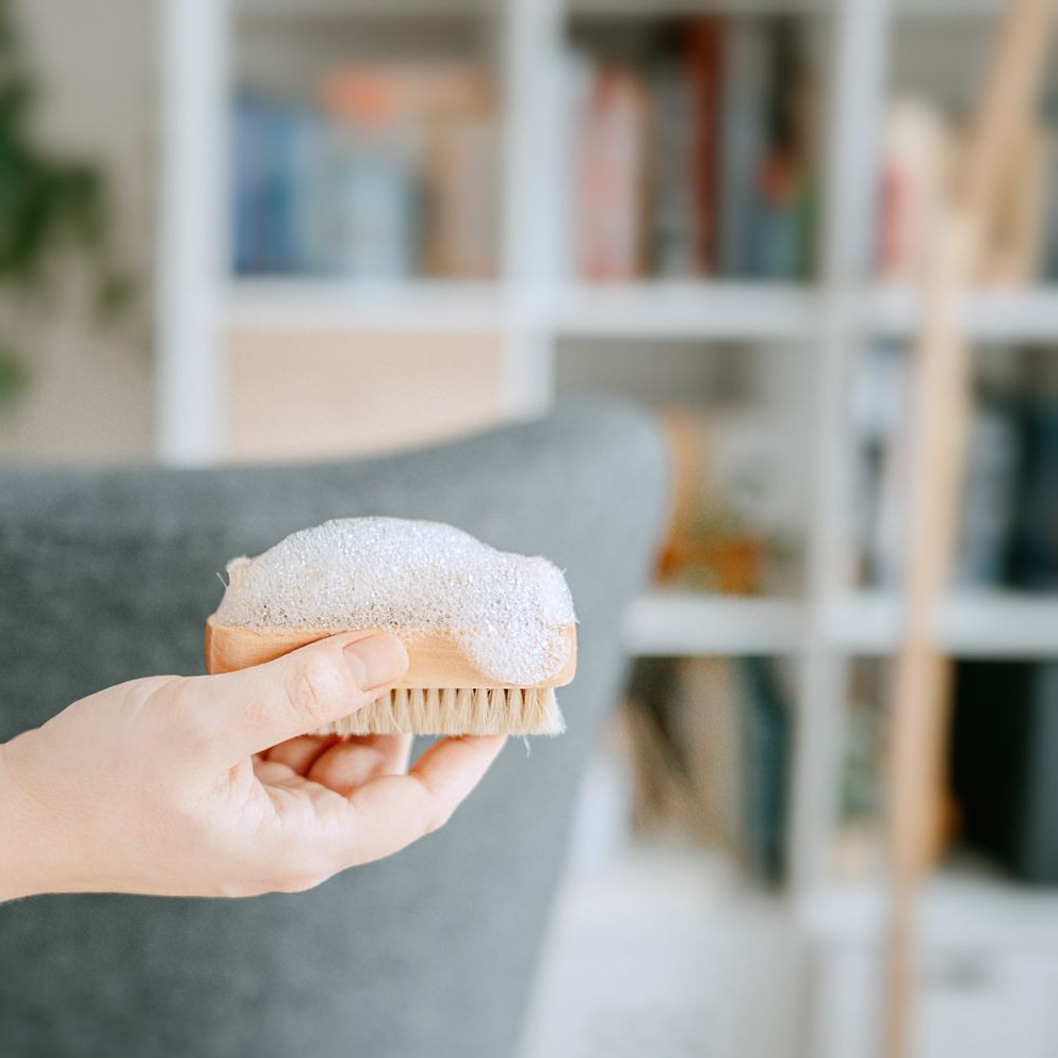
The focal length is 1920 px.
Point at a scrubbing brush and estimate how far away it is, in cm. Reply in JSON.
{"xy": [419, 600], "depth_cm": 48.8}
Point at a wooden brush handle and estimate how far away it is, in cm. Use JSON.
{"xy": [421, 647], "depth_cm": 48.8}
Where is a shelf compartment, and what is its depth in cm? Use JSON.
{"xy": [363, 307], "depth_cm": 210.6}
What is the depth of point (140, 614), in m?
0.768
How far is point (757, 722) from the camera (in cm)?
216.2
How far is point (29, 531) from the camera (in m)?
0.784
